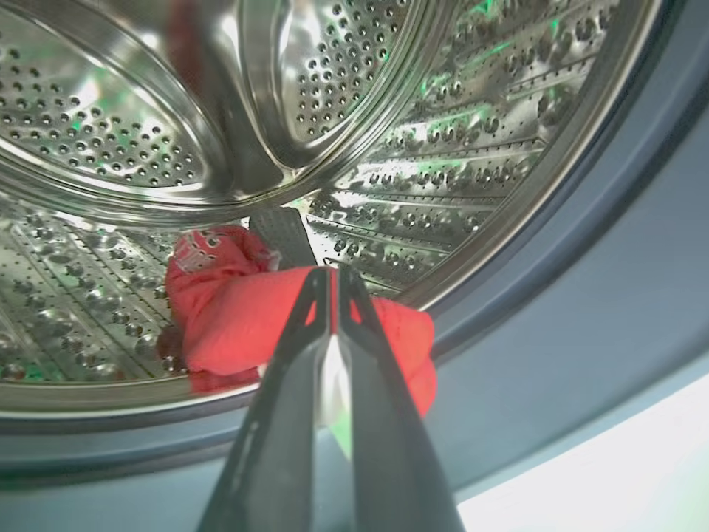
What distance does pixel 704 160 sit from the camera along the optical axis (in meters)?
0.125

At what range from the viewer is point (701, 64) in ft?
0.393

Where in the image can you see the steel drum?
(55, 119)

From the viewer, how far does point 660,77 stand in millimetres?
131

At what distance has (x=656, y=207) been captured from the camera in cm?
13.7

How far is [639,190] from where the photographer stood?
0.141 metres

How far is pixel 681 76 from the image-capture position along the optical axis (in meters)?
0.126

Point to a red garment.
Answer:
(226, 318)
